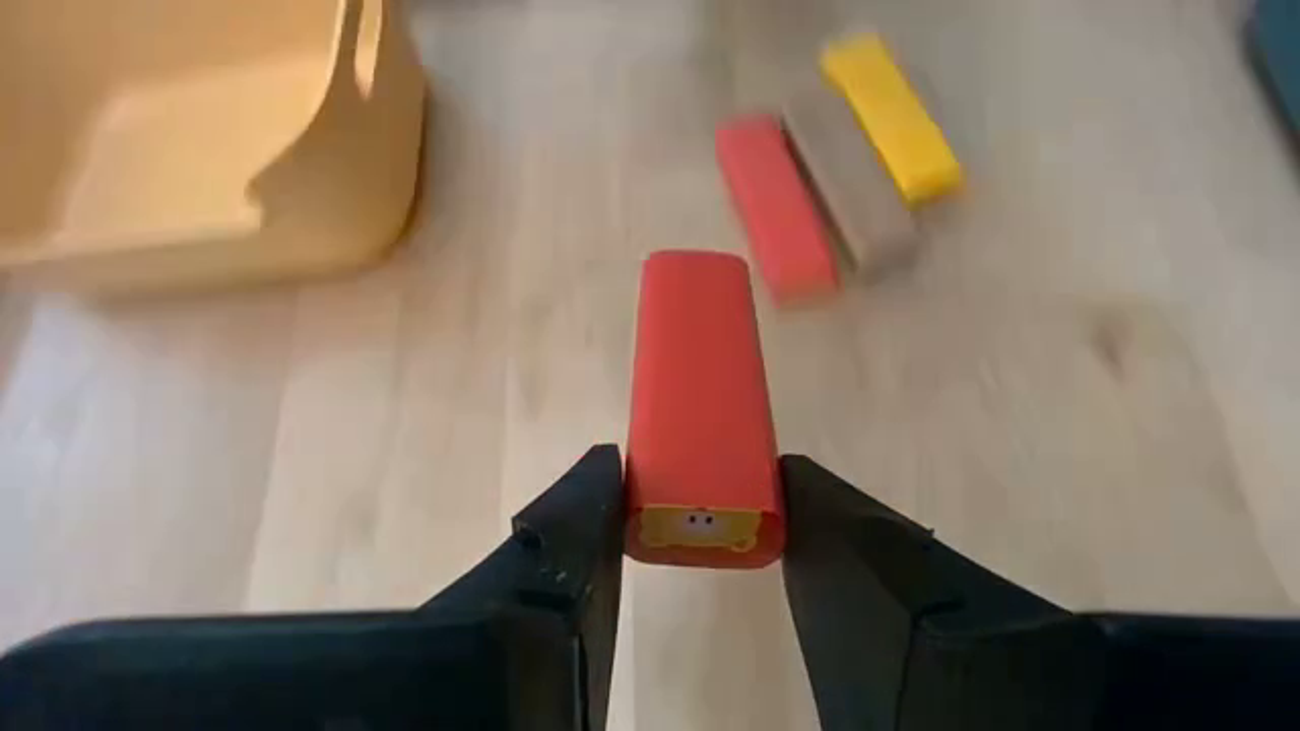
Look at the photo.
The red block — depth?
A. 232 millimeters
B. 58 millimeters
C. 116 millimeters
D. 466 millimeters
C

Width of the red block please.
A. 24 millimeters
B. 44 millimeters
A

